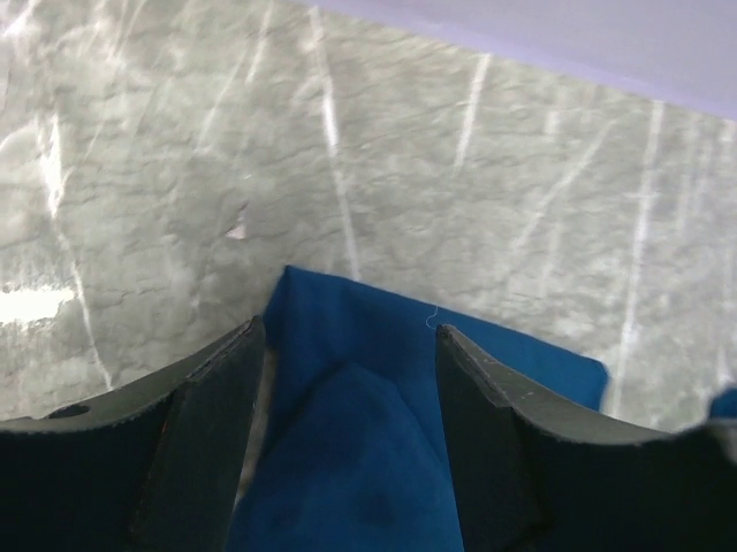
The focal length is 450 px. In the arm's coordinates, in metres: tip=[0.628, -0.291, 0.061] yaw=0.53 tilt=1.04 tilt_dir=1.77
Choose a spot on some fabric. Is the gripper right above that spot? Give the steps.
Fabric: at (351, 477)
Where the gripper would land: (314, 328)
Gap right in the image ≈ 0.011 m
Gap up in the image ≈ -0.055 m
Image right, in the arm's axes = (cos(yaw), sin(yaw)) = (cos(0.53), sin(0.53)) = (0.863, 0.506)
Image up, in the arm's axes = (-sin(yaw), cos(yaw)) = (-0.506, 0.863)
Move = gap right * image right + gap up * image up = 0.011 * (0.863, 0.506) + (-0.055) * (-0.506, 0.863) = (0.037, -0.042) m
New position = tip + move = (0.628, -0.291) + (0.037, -0.042) = (0.665, -0.333) m
Distance to move = sqrt(0.037^2 + (-0.042)^2) = 0.056 m
Lined up (within 0.02 m)? 0.056 >= 0.02, so no
